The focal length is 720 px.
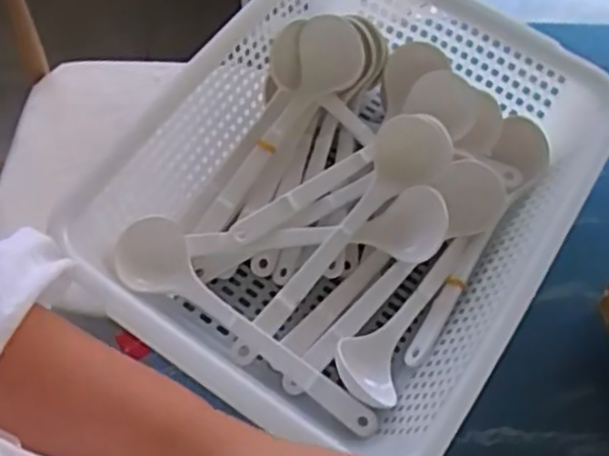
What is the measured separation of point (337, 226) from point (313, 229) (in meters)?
0.023

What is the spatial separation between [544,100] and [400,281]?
0.751ft

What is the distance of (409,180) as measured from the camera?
0.659 metres

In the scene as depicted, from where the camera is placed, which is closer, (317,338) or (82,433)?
(82,433)

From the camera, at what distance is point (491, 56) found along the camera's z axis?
27.90 inches

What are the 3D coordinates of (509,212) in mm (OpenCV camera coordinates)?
(198, -15, 694)

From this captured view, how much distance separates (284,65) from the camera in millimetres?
692

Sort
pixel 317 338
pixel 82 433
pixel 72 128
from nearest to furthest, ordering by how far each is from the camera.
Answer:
pixel 82 433 < pixel 317 338 < pixel 72 128

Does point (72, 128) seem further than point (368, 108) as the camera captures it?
Yes

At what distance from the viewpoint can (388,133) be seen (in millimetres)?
669

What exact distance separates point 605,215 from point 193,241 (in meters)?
0.419

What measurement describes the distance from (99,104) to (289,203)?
0.604m

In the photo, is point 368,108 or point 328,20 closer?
point 328,20

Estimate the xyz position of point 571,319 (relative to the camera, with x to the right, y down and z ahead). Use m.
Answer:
(0.251, 0.086, 0.682)

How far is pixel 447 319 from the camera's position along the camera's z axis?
2.119ft

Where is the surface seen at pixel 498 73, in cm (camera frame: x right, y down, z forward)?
(19.3, -15.4, 71.2)

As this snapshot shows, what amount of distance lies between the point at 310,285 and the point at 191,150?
0.172m

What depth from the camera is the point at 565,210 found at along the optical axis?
60.2 centimetres

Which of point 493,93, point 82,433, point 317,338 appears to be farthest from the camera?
point 493,93

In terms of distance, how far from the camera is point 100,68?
1.182 m

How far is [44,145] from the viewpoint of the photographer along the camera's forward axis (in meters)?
1.127

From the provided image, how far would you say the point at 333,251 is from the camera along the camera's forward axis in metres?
0.647

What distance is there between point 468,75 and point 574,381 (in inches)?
12.29
